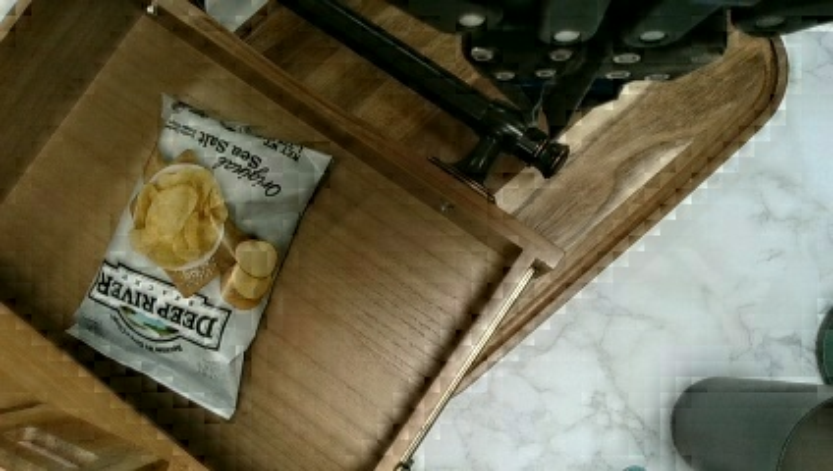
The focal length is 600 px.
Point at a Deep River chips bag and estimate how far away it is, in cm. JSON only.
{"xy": [169, 313], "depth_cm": 39.1}
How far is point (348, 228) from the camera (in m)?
0.42
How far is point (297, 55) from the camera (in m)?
0.46
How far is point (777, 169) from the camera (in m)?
0.44
